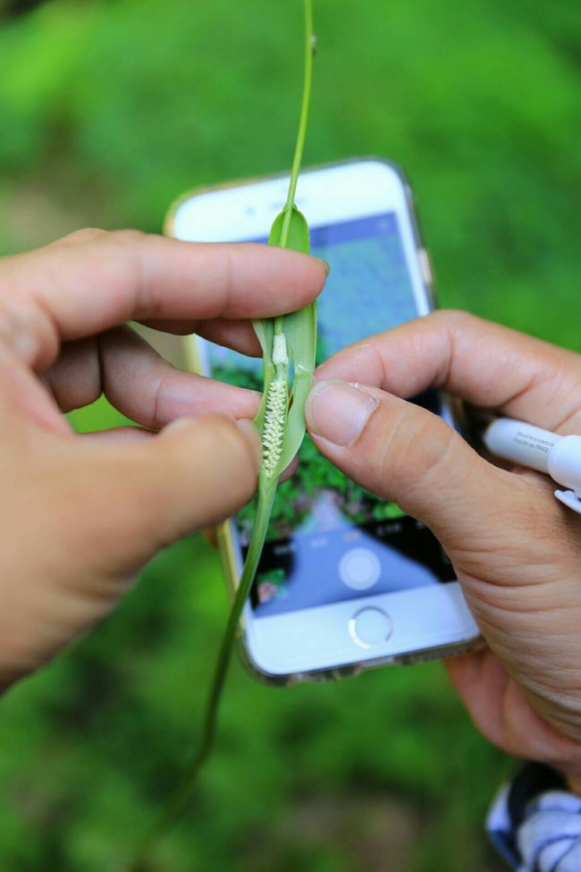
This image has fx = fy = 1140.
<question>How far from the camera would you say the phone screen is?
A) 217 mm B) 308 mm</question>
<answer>B) 308 mm</answer>
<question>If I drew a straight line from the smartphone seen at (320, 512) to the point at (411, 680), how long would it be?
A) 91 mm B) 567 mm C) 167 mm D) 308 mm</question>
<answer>A) 91 mm</answer>
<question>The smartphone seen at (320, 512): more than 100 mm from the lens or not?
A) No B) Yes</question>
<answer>B) Yes</answer>
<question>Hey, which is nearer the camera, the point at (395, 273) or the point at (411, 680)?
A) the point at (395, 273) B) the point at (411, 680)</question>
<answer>A) the point at (395, 273)</answer>
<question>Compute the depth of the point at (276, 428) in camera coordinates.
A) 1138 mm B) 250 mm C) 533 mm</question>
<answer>B) 250 mm</answer>
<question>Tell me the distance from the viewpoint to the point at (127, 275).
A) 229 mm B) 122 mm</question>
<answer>A) 229 mm</answer>
